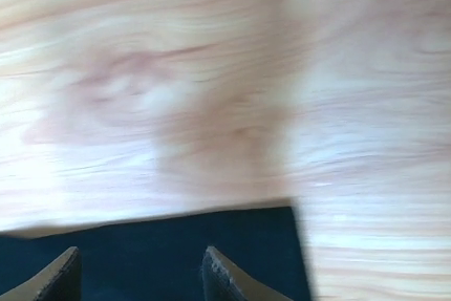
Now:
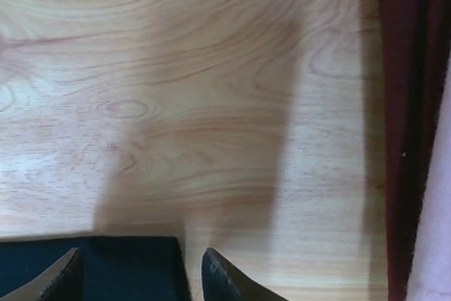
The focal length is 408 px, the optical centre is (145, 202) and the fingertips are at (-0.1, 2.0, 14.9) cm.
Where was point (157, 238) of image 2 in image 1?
[277, 208]
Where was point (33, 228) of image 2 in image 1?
[170, 206]
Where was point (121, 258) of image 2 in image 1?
[245, 229]
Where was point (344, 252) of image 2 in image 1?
out of view
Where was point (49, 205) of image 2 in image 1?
[185, 185]
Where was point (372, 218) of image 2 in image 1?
out of view
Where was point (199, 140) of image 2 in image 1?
[315, 119]
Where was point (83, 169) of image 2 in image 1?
[213, 153]
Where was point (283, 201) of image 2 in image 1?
[394, 168]
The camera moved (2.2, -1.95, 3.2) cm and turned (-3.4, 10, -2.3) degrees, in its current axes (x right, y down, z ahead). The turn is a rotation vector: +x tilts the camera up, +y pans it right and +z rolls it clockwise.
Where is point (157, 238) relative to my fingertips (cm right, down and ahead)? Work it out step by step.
Match in image 1: (277, 208)
Lens distortion: small
Corrected for the turn = (277, 208) rotated by (3.4, -10, 2.3) degrees = (202, 188)
Parallax in y = 188 − 238 = -50 px
Pixels from centre = 188 − 202 = -14 px
Depth = (focal length × move down − pixels from centre × move ahead) / parallax = (408 × (-1.95) − (-14) × 3.2) / (-50) = (-795.6 − (-44.8)) / (-50) = -750.8 / (-50) = 15.0 cm
Right of the camera = (x − centre x) × depth / focal length = (157 − 145) × 15.0 / 408 = 0.4 cm
Down from the camera = (y − centre y) × depth / focal length = (238 − 202) × 15.0 / 408 = 1.3 cm
From the fingertips = (right, down, depth) − fingertips = (0.4, 1.3, 15.0) − (-0.1, 2.0, 14.9) = (0.5, -0.7, 0.1) cm
Is that point where the fingertips would close? maybe
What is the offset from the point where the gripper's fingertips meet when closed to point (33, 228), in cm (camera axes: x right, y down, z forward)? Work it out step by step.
Match in image 1: (170, 206)
Lens distortion: small
Corrected for the turn = (170, 206) rotated by (3.4, -10, 2.3) degrees = (99, 181)
Parallax in x = 99 − 33 = 66 px
Pixels from centre = 99 − 145 = -46 px
Depth = (focal length × move right − pixels from centre × move ahead) / parallax = (408 × 2.2 − (-46) × 3.2) / 66 = (897.6 − (-147.2)) / 66 = 1044.8 / 66 = 15.8 cm
Right of the camera = (x − centre x) × depth / focal length = (33 − 145) × 15.8 / 408 = -4.3 cm
Down from the camera = (y − centre y) × depth / focal length = (228 − 202) × 15.8 / 408 = 1.0 cm
From the fingertips = (right, down, depth) − fingertips = (-4.3, 1.0, 15.8) − (-0.1, 2.0, 14.9) = (-4.2, -1.0, 0.9) cm
Is that point where the fingertips would close? maybe
